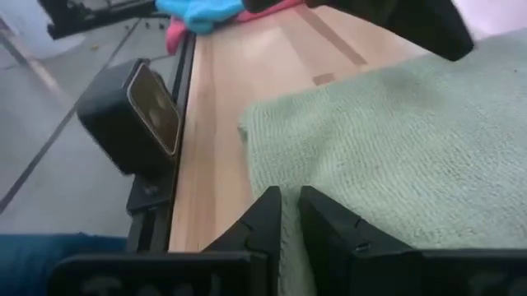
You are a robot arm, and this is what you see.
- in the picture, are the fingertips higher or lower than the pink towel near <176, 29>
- The fingertips are lower in the picture.
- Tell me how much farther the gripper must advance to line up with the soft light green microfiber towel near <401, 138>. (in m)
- 0.028 m.
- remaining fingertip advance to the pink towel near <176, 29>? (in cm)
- 27.6 cm more.
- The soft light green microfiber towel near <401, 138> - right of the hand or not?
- Yes.
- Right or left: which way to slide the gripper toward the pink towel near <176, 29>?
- Left, judging by the image.
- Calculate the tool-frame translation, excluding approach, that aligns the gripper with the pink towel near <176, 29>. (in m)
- Go 0.125 m left and 0.081 m up.
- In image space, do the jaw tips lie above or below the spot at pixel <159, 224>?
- The jaw tips appear above the spot at pixel <159, 224> in the picture.
